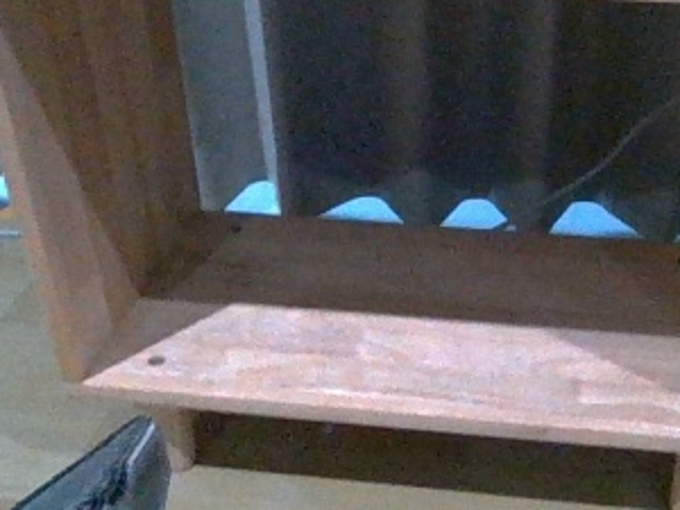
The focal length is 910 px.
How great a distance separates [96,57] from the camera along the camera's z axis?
71.9 cm

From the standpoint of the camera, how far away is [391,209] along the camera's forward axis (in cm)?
99.9

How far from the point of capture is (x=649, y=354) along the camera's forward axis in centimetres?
73.0

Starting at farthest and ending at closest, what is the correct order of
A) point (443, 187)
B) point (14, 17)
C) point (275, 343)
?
point (443, 187) > point (275, 343) > point (14, 17)

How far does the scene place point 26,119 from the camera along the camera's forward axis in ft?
2.089

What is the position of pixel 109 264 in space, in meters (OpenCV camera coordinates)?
(-0.191, 0.008, 0.788)

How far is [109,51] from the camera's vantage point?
743 mm

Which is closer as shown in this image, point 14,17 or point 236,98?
point 14,17

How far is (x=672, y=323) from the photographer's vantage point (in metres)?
0.763

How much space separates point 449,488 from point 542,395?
0.480ft

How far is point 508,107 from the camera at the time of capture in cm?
92.3

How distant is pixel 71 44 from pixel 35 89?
0.056 metres

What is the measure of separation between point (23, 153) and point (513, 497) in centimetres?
48.0

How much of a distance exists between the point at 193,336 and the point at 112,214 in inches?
4.84

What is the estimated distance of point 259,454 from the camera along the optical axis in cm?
84.0

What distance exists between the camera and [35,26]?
0.627 meters

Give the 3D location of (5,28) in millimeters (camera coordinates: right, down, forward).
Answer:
(-209, -143, 598)

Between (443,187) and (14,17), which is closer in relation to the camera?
(14,17)

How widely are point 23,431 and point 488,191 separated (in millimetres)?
517

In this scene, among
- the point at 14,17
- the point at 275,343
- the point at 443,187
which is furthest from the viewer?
the point at 443,187

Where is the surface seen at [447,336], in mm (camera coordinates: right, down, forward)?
(93, 70, 770)

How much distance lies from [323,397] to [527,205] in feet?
1.203

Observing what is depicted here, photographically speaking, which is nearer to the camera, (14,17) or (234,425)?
(14,17)
